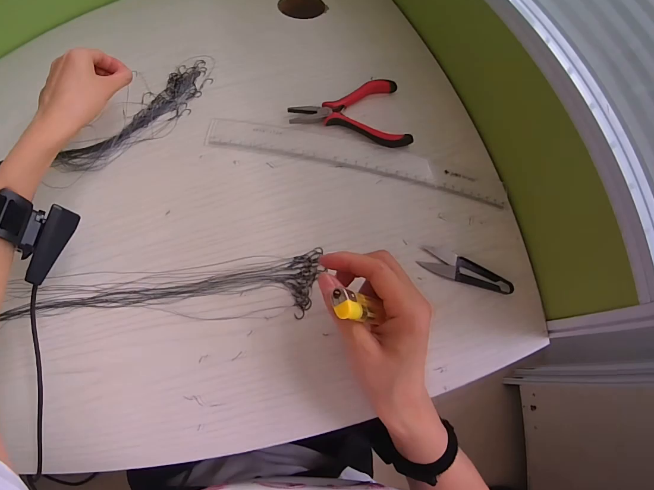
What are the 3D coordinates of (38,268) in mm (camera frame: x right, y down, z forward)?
(-230, 14, 228)

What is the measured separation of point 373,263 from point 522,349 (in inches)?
7.69

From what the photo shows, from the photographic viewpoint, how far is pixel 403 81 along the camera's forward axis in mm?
376

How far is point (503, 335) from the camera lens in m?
0.313

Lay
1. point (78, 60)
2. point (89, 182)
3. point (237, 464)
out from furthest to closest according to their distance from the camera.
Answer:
point (237, 464) → point (89, 182) → point (78, 60)

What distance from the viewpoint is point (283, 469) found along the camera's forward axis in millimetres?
361

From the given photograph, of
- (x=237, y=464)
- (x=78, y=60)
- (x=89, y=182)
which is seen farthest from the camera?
(x=237, y=464)

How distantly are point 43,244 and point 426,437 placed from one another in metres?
0.343

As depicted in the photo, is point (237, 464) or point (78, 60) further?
point (237, 464)

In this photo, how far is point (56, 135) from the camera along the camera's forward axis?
222 millimetres

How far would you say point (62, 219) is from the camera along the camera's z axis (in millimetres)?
242

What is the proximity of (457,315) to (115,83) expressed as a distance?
14.48 inches

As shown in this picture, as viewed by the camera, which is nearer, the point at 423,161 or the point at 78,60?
the point at 78,60

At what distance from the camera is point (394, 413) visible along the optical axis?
23.8 cm

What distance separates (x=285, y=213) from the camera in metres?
0.320

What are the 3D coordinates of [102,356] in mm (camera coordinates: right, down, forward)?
(-195, 97, 267)

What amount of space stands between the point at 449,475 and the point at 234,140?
37.0cm

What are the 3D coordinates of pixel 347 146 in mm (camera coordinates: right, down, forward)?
(22, -95, 343)

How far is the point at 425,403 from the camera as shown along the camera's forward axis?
0.248m

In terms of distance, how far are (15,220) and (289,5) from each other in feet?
1.311

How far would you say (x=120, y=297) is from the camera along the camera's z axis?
0.930 feet

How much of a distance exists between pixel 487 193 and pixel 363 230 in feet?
0.468
